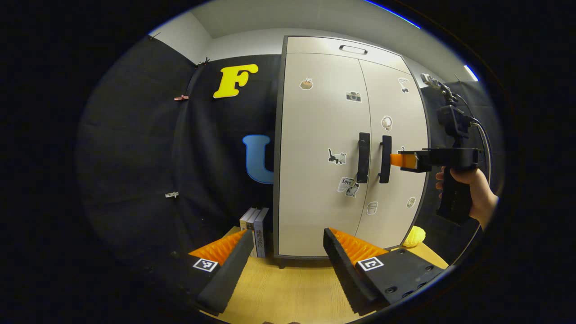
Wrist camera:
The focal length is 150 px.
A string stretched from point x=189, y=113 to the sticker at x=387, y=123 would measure 106.7 cm.
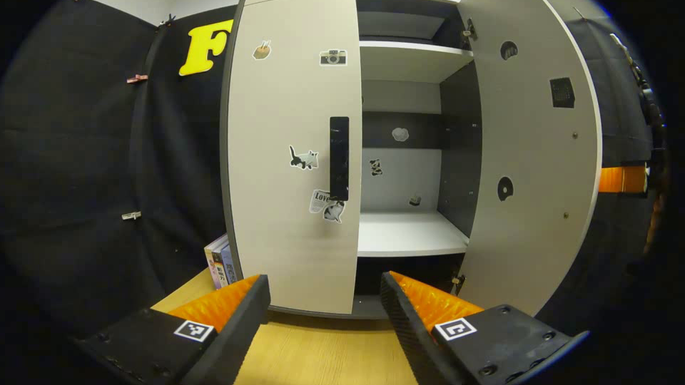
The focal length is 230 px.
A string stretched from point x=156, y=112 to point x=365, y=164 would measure 94.7 cm.
